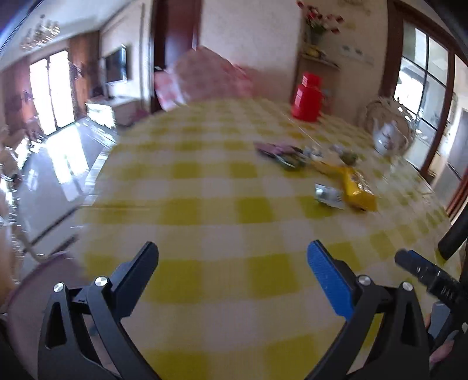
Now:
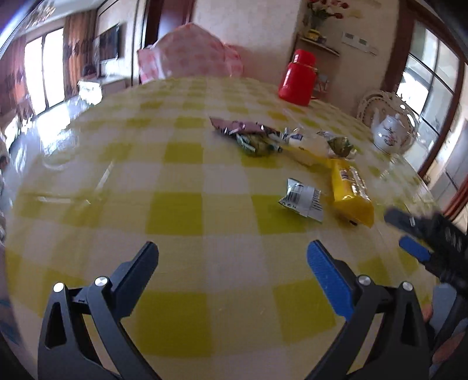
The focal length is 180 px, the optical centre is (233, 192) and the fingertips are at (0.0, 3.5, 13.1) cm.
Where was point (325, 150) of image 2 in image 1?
[337, 162]
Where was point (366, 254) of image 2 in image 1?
[374, 229]
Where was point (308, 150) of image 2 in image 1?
[326, 163]
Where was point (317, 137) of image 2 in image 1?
[331, 152]
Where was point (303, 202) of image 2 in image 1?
[329, 197]
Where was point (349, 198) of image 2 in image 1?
[357, 193]
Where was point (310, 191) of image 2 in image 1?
[334, 190]
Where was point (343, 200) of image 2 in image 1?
[353, 194]
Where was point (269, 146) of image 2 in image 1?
[300, 162]
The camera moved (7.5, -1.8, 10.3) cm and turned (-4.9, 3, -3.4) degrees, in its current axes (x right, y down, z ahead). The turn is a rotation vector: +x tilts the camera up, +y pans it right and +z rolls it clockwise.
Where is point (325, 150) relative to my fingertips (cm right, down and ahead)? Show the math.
Match in image 1: (337, 162)
Lens distortion: too large to triangulate
Depth by eye ≈ 26.9 cm
Right of the camera ≈ 15.5 cm
Down from the camera ≈ -7.0 cm
From the fingertips = (right, down, depth) − fingertips = (15.5, -7.0, 26.9) − (0.0, 3.5, 13.1) = (15.5, -10.5, 13.8) cm
Would closing now pinch that exact spot? no
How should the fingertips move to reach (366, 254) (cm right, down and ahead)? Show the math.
Match in image 1: (374, 229)
Lens distortion: significant, but it mostly cancels in the depth
With the camera's turn undone = (374, 229) rotated by (4.9, -3, 3.4) degrees = (356, 220)
Shift in y = 220 − 254 = -34 px
Pixels from centre = 220 − 192 = 28 px
Depth = (focal length × move down − pixels from centre × move ahead) / shift = (180 × (-1.8) − 28 × 10.3) / (-34) = (-324 − 288.4) / (-34) = -612.4 / (-34) = 18.0 cm
Right of the camera ≈ 17.7 cm
Down from the camera ≈ 8.2 cm
From the fingertips = (right, down, depth) − fingertips = (17.7, 8.2, 18.0) − (0.0, 3.5, 13.1) = (17.7, 4.7, 4.9) cm
Would closing now pinch that exact spot? no
